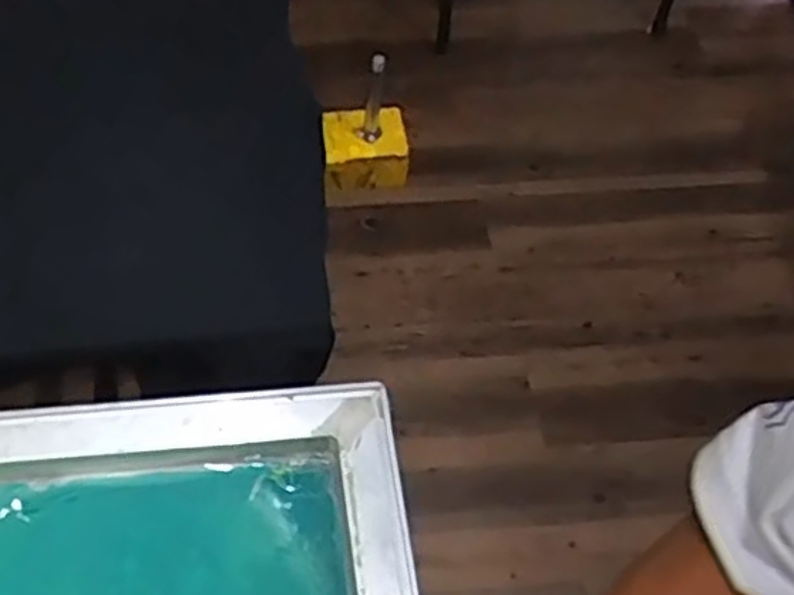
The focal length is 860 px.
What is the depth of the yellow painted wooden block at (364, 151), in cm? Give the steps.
Edges: (324, 148), (410, 148)
Actual size: about 7.4 cm
Apparent size = 410 - 324 = 86 px
Distance from the camera = focal length * actual size / apparent size = 860 * 7.4 / 86 = 74.0 cm
